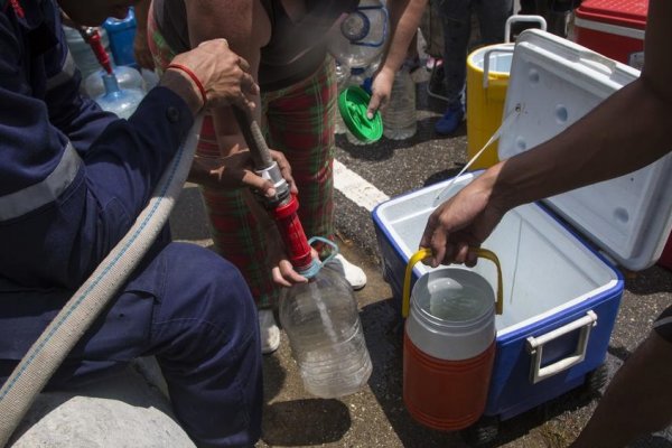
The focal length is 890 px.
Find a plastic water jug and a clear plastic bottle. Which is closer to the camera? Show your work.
Plastic water jug: at (449, 343), depth ≈ 154.8 cm
Clear plastic bottle: at (326, 334), depth ≈ 191.0 cm
Compare the depths: 154.8 < 191.0
Closer to the camera: plastic water jug
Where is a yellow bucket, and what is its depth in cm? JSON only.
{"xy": [486, 99], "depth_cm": 220.9}
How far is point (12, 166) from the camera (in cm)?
120.2
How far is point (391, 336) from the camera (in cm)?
205.8
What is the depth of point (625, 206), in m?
1.711
